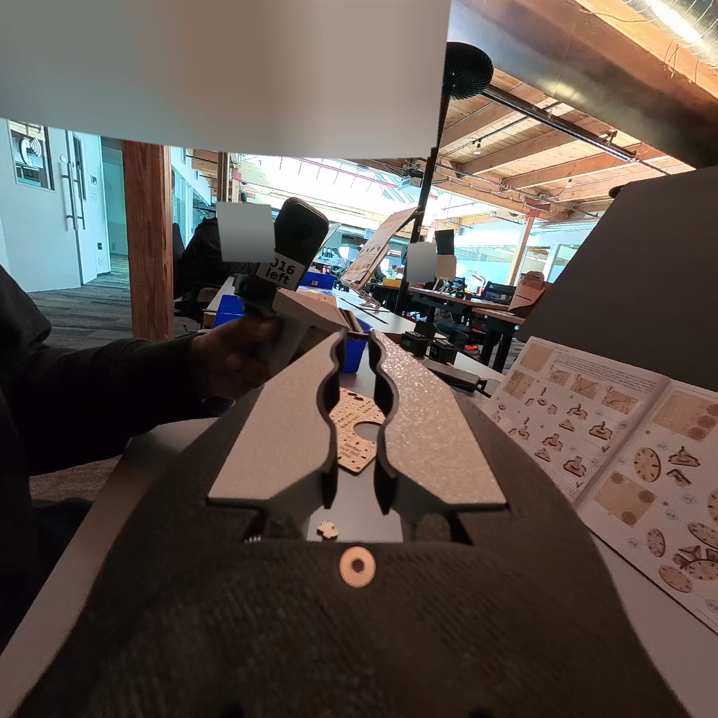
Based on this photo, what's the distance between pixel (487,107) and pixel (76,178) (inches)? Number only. 226.0
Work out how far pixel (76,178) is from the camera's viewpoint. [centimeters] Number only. 398.0
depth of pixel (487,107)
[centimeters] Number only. 435.1
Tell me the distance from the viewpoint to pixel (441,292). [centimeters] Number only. 311.9
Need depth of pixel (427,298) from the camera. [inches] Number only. 127.3
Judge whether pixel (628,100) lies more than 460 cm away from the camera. no
